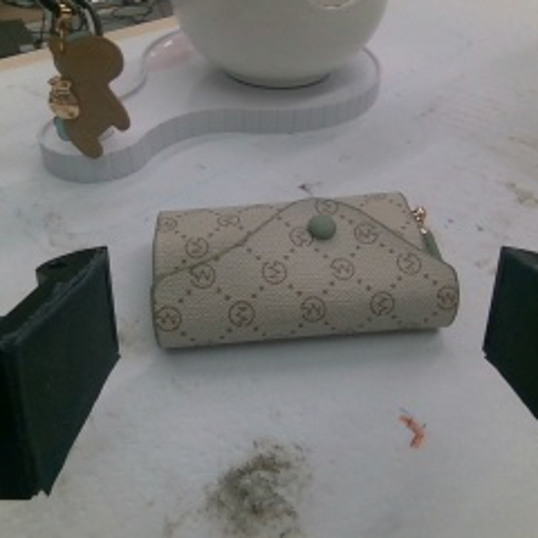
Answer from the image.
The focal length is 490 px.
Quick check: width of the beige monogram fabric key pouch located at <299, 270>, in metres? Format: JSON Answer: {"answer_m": 0.050}
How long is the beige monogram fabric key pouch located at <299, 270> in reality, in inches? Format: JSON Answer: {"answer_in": 4.0}
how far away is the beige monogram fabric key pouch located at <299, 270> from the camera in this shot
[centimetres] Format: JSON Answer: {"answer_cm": 16.6}
